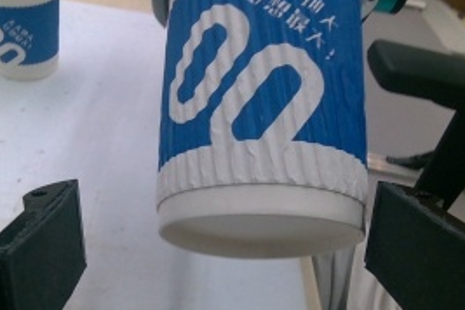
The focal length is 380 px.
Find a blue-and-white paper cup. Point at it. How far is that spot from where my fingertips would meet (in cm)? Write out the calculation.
Where the fingertips would meet: at (223, 223), depth ≈ 11.4 cm
Blue-and-white paper cup: at (263, 185), depth ≈ 9.0 cm
Ahead = object depth - fingertip depth = 9.0 - 11.4 = -2.4 cm
Right of the fingertips ≈ 0.8 cm
Down from the fingertips ≈ -1.0 cm
Distance = √(ahead² + right² + down²) = √((-2.4)² + 0.8² + (-1.0)²) = 2.7 cm
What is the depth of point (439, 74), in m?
0.367
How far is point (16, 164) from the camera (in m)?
0.275
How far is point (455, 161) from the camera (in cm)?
44.5
